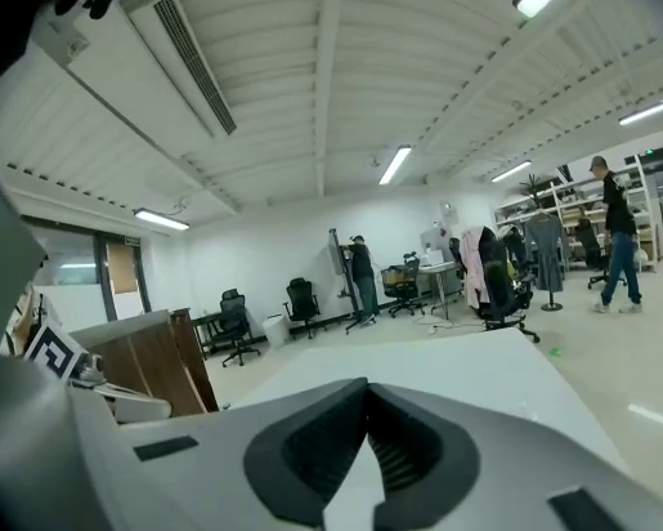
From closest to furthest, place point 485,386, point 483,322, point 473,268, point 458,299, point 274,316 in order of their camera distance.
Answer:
point 485,386, point 473,268, point 483,322, point 458,299, point 274,316

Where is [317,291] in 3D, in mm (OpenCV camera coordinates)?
(-293, 529, 3900)

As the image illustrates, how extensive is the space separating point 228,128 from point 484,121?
3.35 m

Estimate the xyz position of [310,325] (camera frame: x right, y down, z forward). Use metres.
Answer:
(-0.440, 1.210, 3.839)

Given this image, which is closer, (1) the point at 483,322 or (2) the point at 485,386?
(2) the point at 485,386

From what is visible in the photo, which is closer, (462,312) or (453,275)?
(462,312)

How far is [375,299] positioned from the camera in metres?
3.33

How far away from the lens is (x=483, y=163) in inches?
125.96

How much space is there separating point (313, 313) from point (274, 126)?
2893 millimetres

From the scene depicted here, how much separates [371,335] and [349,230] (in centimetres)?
221.1

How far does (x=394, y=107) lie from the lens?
1.93 meters

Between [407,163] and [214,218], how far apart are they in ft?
13.17

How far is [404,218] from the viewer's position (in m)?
3.96

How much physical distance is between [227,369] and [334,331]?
1864 millimetres

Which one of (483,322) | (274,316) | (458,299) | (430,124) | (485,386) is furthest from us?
(274,316)

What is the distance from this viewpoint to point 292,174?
10.609 feet

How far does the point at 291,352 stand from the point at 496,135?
196.56 inches

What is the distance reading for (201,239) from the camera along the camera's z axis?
12.927 feet

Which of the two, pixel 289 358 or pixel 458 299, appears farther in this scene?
pixel 458 299

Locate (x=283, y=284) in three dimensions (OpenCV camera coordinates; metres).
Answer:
(-0.966, 0.366, 3.900)

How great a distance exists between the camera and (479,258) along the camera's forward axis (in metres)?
1.25

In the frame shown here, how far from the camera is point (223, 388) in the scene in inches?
80.27

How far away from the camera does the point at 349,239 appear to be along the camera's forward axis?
3921 millimetres
